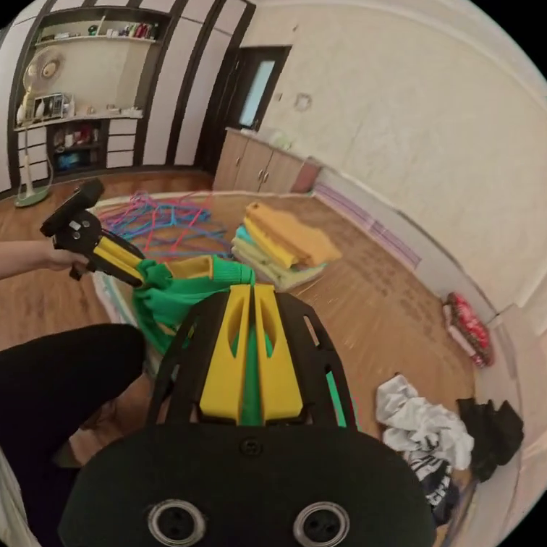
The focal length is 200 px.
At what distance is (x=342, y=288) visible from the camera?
0.843 m

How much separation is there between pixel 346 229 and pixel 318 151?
0.919 metres

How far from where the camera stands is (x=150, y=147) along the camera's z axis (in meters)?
2.056

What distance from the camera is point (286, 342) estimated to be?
3.15 inches

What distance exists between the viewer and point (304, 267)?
0.568 meters

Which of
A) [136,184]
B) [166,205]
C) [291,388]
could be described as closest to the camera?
[291,388]

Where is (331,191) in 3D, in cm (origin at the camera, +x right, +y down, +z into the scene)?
(55.9, -78.1, 184.0)

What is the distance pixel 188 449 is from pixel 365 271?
117.9 cm

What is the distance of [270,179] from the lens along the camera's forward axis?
5.921 feet

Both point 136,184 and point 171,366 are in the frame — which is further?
point 136,184

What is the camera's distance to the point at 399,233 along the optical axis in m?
1.603

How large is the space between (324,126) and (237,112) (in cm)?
131.2

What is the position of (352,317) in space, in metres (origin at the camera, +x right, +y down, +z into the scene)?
(0.298, 0.160, 0.721)

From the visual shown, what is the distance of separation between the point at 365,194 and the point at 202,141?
235.9 cm

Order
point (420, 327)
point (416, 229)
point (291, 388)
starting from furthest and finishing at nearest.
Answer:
point (416, 229) > point (420, 327) > point (291, 388)

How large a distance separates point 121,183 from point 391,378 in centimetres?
285.3

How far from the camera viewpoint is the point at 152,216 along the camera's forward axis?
2.142 ft

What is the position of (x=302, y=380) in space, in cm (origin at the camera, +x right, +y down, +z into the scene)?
(1.1, 3.8, 6.6)

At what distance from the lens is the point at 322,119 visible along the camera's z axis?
5.576 feet

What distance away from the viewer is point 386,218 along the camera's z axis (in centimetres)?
164.2

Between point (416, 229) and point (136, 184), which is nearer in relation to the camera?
point (416, 229)

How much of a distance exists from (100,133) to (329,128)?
2534 mm
